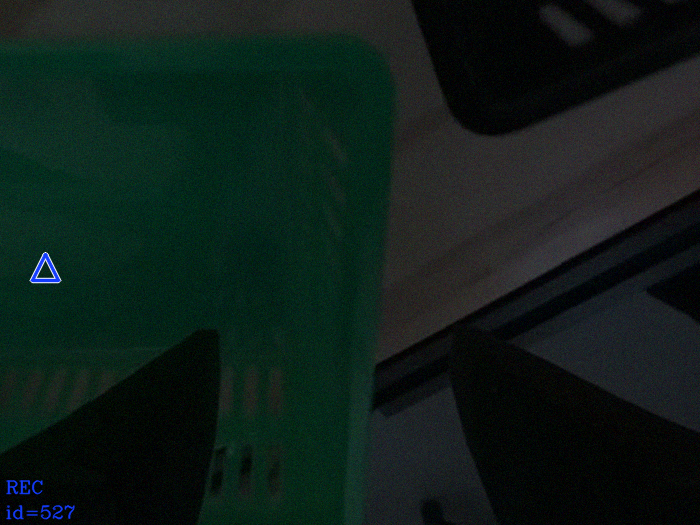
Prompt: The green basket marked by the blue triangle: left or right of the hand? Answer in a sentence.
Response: The lateral correction needed for the green basket marked by the blue triangle is to the left.

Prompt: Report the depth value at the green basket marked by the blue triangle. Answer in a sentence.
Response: The distance between the camera and the green basket marked by the blue triangle comes out to 16.2 cm.

